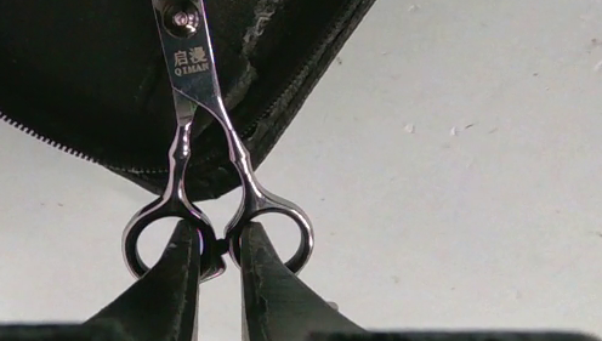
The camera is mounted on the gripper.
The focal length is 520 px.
1. What distance separates the spot at (416, 288) from the camera?
215 millimetres
2. Tell me if the spot at (182, 277) is beyond 40 millimetres from the camera. Answer yes or no.
yes
3. Distance, the spot at (418, 253) to the spot at (378, 216)?
23 millimetres
4. Looking at this photo, what's the depth of the spot at (378, 216)?
195 millimetres
5. The spot at (517, 94) is less than 100 millimetres from camera, true? Answer yes or no.
no
6. Give me the depth of the spot at (418, 253).
204 millimetres
